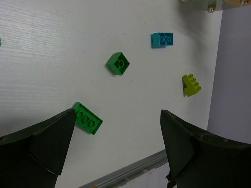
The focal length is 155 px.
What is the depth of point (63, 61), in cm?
24.2
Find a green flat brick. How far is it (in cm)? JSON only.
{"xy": [87, 118], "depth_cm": 27.6}
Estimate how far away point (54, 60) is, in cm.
23.2
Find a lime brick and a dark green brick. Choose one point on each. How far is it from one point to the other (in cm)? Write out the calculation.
Lime brick: pixel (191, 84), depth ≈ 48.8 cm
Dark green brick: pixel (118, 64), depth ≈ 29.0 cm
Difference in the image plane ≈ 23.0 cm
Depth difference = 48.8 - 29.0 = 19.8 cm
Straight-line distance = √(difference in the image plane² + depth difference²) = √(23.0² + 19.8²) = 30.3 cm
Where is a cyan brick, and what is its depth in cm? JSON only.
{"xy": [162, 39], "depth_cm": 37.5}
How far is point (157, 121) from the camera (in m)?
0.442
